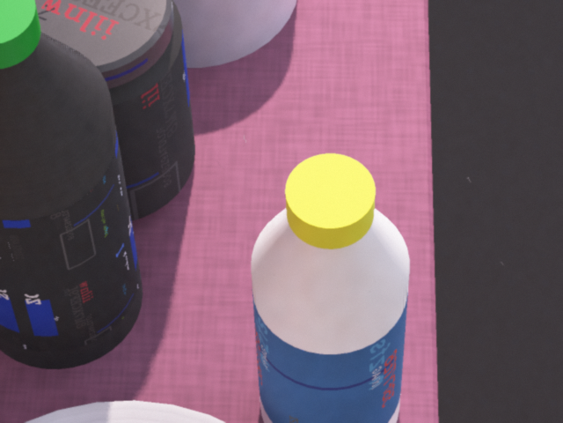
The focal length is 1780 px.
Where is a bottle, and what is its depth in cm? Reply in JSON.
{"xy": [330, 300], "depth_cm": 61.3}
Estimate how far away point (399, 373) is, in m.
0.683
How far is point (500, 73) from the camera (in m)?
1.902
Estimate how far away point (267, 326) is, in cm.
63.8
